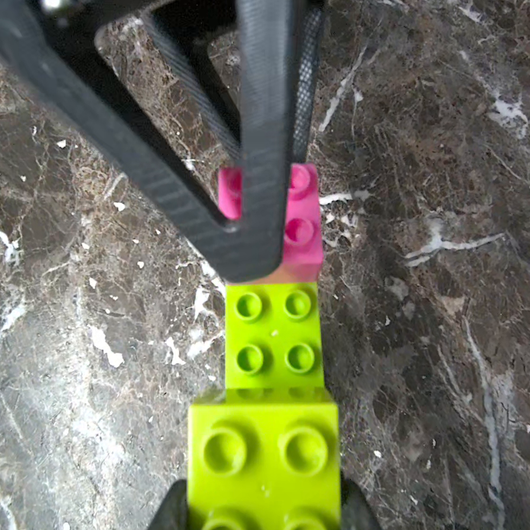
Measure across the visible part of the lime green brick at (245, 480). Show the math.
Physical span ~ 3.1 cm
Opposite edges: (188, 480), (340, 480)
Apparent span = 340 - 188 = 152 px
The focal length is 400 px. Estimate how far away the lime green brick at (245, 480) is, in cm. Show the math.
Distance = focal length * physical span / apparent span = 400 * 3.1 / 152 = 8.2 cm
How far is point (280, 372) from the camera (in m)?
0.125
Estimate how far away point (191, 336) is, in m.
0.257
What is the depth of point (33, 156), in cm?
29.8
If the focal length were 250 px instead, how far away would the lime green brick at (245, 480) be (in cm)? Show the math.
Distance = focal length * physical span / apparent span = 250 * 3.1 / 152 = 5.1 cm
